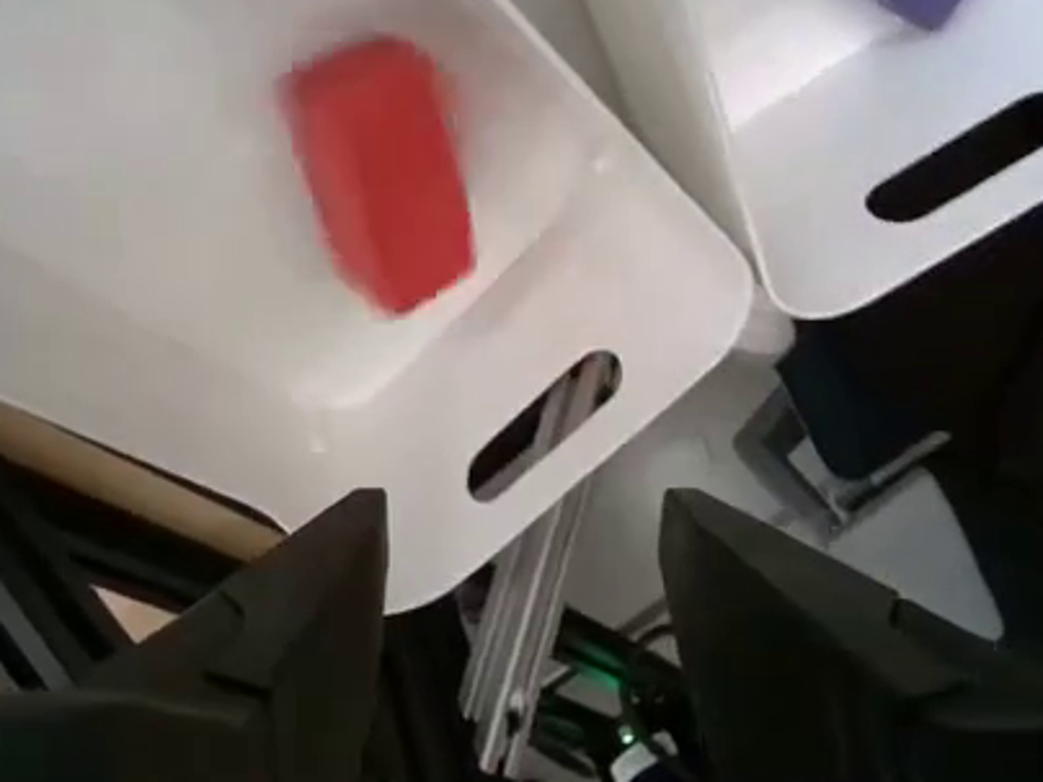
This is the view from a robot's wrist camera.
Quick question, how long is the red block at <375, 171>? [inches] about 2.7 inches
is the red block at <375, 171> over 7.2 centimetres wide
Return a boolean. false
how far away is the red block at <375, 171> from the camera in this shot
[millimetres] about 201 millimetres
